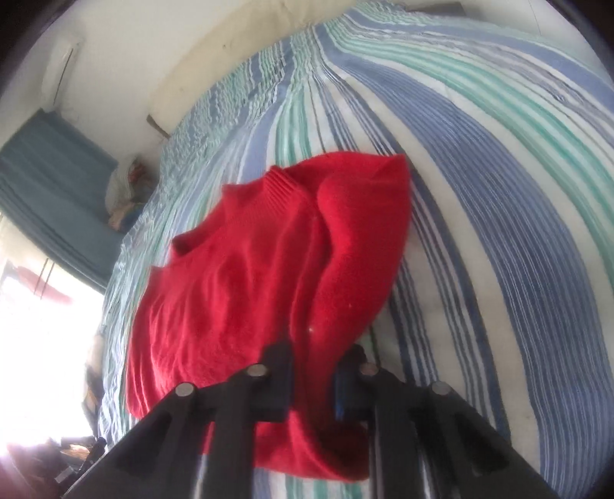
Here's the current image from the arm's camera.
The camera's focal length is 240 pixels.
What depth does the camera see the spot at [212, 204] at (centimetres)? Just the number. 32.9
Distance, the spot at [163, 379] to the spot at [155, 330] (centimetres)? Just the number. 7.3
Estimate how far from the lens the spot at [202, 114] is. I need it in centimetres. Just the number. 105.2
